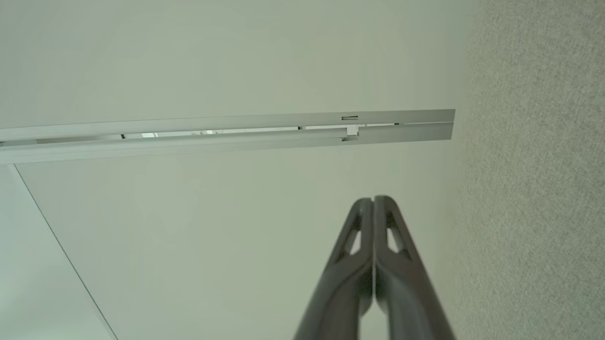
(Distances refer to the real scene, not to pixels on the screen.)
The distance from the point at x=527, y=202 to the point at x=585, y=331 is 8.4cm.
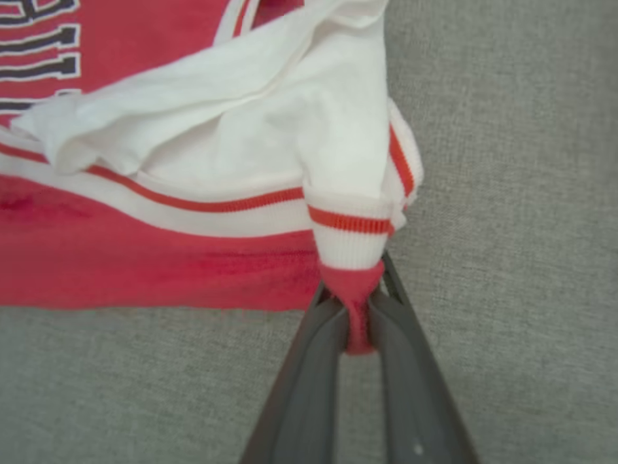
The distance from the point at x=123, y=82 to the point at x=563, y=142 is 16.5cm.
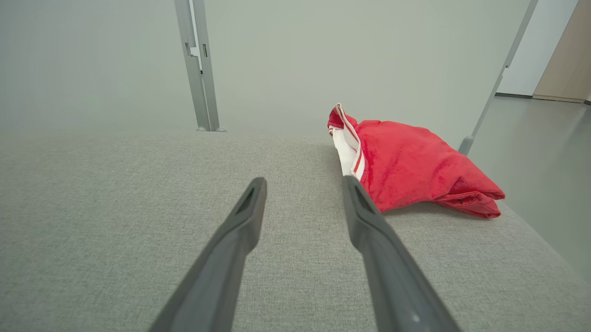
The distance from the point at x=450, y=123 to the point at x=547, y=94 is 294.6cm.
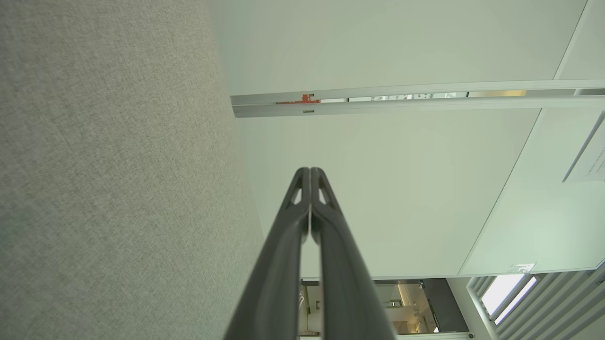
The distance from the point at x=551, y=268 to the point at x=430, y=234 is 72.5cm.
